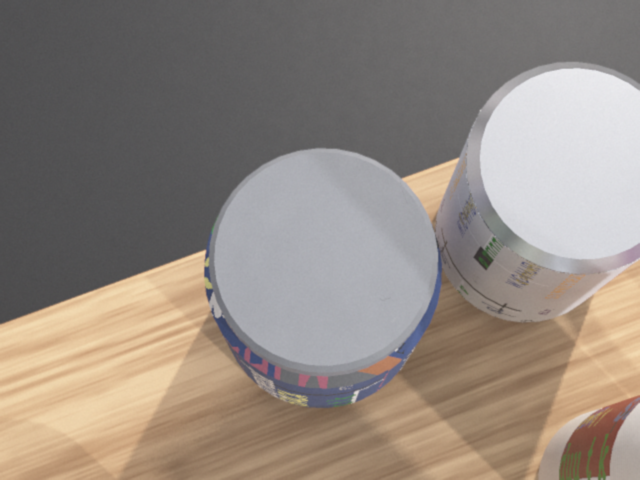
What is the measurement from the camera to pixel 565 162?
37.8cm

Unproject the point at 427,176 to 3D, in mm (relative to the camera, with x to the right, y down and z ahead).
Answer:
(46, -27, 491)

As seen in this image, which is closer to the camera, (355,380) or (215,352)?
(355,380)

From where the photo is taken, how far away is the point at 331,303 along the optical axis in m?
0.371

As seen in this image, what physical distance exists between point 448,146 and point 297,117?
0.160m

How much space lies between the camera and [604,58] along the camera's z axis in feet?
3.972

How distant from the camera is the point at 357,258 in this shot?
37.5 cm

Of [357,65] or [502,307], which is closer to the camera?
[502,307]

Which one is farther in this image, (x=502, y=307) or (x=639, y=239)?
(x=502, y=307)

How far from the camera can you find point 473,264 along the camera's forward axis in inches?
16.73

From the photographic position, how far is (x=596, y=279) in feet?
1.272

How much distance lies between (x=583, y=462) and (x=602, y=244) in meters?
0.076

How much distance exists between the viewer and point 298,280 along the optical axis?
37.3 cm

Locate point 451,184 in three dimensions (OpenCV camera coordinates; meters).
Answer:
(0.049, -0.021, 0.428)

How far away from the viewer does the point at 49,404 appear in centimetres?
46.9

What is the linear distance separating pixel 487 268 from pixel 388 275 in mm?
55

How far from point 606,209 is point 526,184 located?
0.027 m
